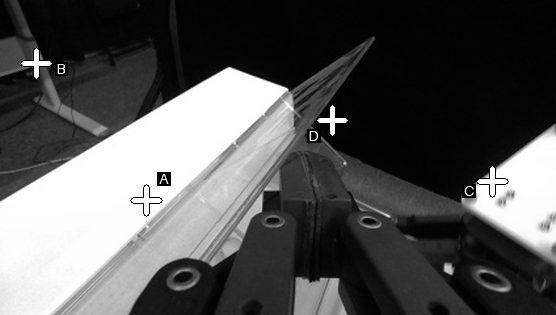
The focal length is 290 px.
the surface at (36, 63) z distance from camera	1.4 meters
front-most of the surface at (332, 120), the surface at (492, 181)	The surface at (492, 181)
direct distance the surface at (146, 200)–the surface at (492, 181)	0.2 meters
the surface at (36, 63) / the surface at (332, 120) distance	1.5 meters
